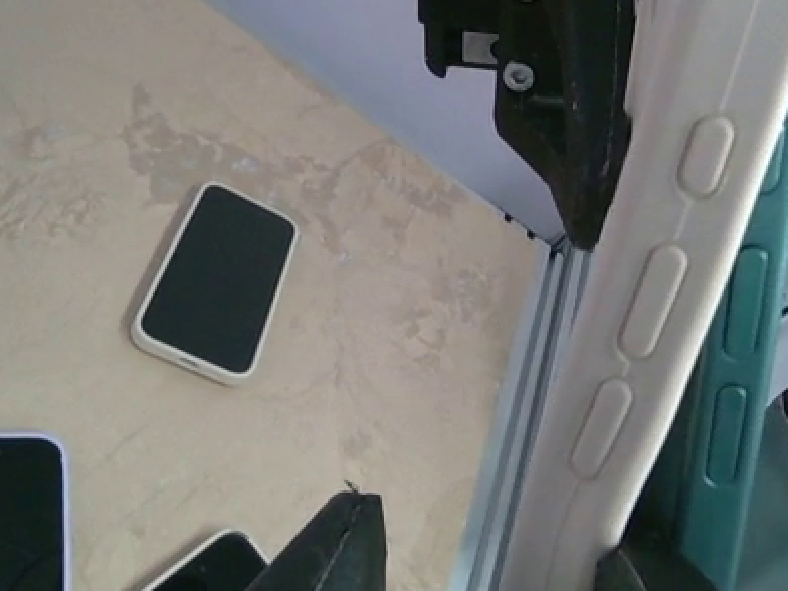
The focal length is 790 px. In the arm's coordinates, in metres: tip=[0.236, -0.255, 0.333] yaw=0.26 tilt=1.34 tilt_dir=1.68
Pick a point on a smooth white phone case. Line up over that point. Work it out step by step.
Smooth white phone case: pixel (151, 344)
Spot straight below the gripper: (479, 533)
Offset right in the picture ≈ -0.025 m
Offset up in the picture ≈ 0.253 m
Picture right, in the arm's axes = (cos(yaw), sin(yaw)) = (cos(0.26), sin(0.26)) = (0.966, 0.257)
Picture up, in the arm's axes = (-sin(yaw), cos(yaw)) = (-0.257, 0.966)
Move = offset right × picture right + offset up × picture up = -0.025 × (0.966, 0.257) + 0.253 × (-0.257, 0.966) = (-0.089, 0.238) m
Goal = tip + move = (0.236, -0.255) + (-0.089, 0.238) = (0.147, -0.017) m
Length of the move = √((-0.089)² + 0.238²) = 0.254 m
Already lined up (within 0.02 m)? 0.254 ≥ 0.02, so no
